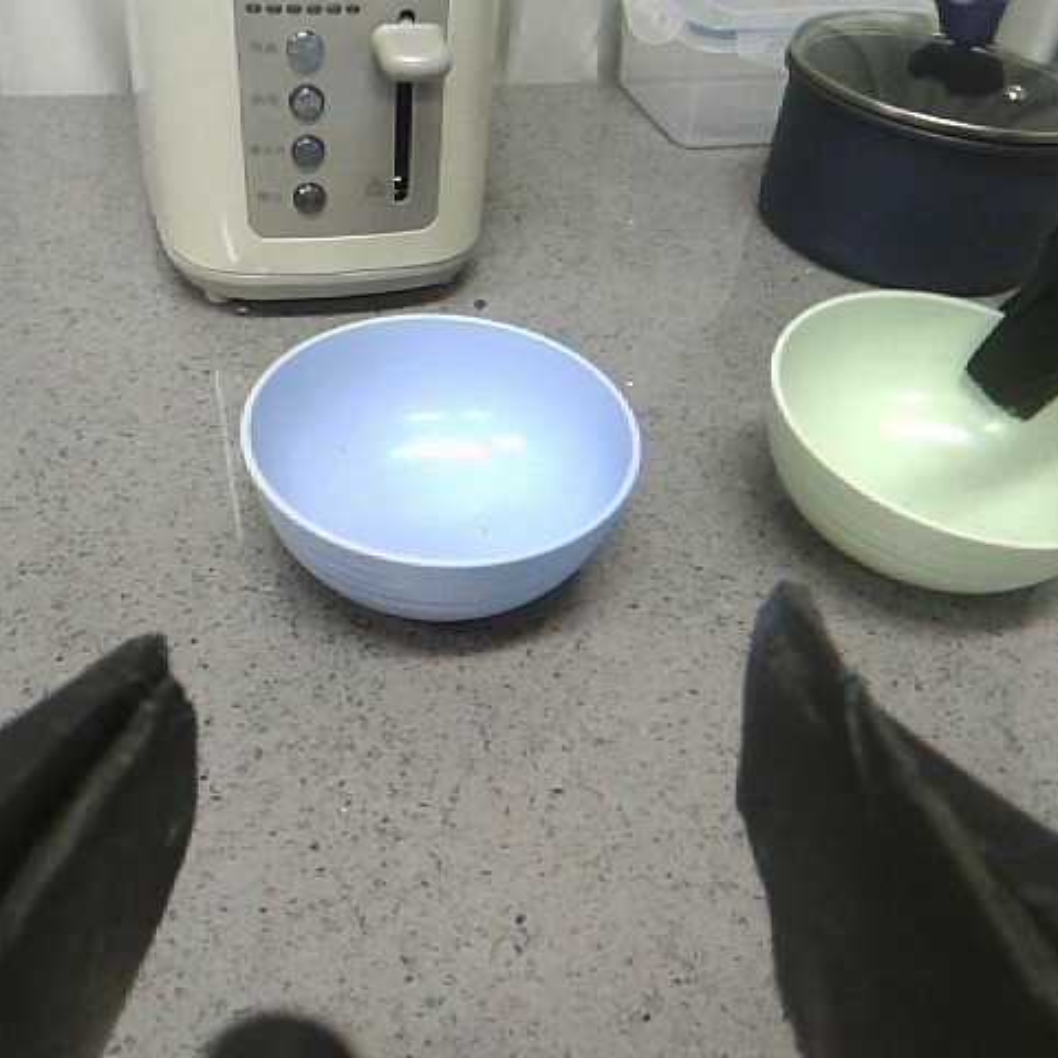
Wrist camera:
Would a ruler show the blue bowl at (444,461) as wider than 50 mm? Yes.
